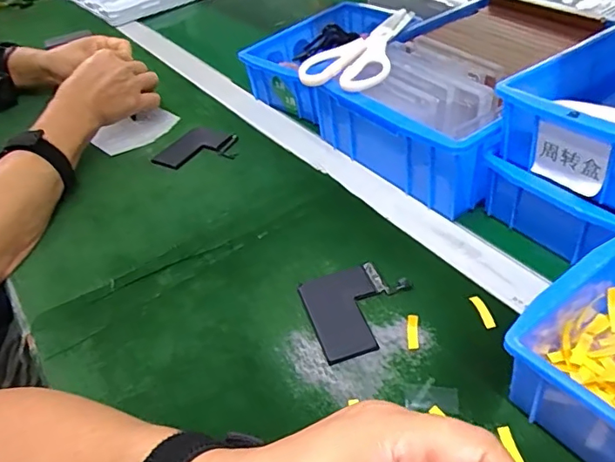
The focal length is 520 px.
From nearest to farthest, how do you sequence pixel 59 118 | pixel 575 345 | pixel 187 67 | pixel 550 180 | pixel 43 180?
pixel 575 345, pixel 550 180, pixel 43 180, pixel 59 118, pixel 187 67

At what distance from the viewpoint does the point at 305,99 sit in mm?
614

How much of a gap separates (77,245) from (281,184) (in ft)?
0.658

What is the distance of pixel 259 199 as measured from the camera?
500mm

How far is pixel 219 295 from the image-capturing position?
42.0 cm

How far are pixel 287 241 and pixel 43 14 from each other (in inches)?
39.78

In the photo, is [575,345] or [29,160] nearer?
[575,345]

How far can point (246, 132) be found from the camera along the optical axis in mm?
623

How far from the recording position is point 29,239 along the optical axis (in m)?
0.484

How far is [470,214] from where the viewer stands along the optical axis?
1.528 ft

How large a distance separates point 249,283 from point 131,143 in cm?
30.4

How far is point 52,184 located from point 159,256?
0.151m

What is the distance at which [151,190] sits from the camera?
54.1cm

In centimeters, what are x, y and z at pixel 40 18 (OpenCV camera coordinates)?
(-58.8, -46.7, 114.7)

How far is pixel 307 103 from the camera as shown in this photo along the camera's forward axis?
617mm

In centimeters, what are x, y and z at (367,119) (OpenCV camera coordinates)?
(5.5, -10.2, 48.0)

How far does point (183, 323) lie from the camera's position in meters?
0.401

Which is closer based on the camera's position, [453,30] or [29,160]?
[29,160]

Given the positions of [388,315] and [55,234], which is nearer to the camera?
[388,315]

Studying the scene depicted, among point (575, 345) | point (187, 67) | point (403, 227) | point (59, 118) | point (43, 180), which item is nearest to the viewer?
point (575, 345)

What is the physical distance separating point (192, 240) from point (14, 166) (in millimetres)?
185

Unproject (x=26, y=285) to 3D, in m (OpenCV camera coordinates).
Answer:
(-0.245, 0.047, 0.453)

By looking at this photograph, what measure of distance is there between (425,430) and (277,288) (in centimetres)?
23.7
